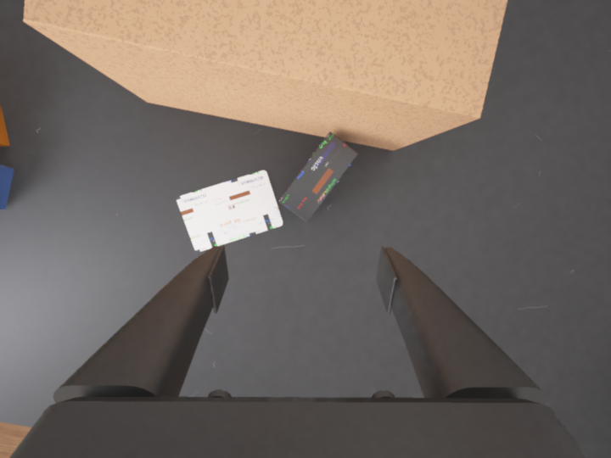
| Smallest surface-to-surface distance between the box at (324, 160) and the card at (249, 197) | 3 mm |
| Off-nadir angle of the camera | 8° |
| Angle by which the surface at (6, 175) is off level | 90° |
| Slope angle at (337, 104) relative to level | 90° |
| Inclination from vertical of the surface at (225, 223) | 90° |
